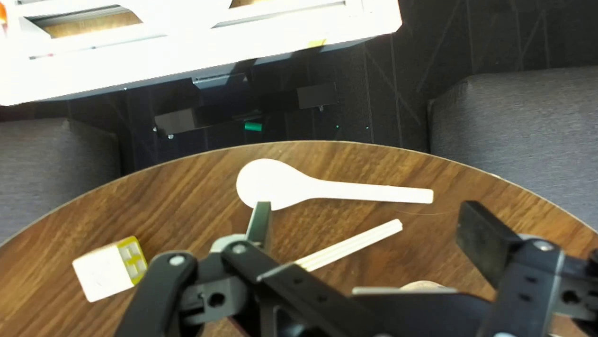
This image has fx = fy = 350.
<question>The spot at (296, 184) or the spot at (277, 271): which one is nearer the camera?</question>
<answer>spot at (277, 271)</answer>
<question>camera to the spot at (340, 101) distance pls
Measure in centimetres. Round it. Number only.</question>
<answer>138</answer>
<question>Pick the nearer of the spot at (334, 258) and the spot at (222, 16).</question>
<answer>spot at (334, 258)</answer>
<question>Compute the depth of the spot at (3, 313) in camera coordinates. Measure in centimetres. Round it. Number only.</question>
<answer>26</answer>
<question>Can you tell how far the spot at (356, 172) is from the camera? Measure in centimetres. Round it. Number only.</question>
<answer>27</answer>
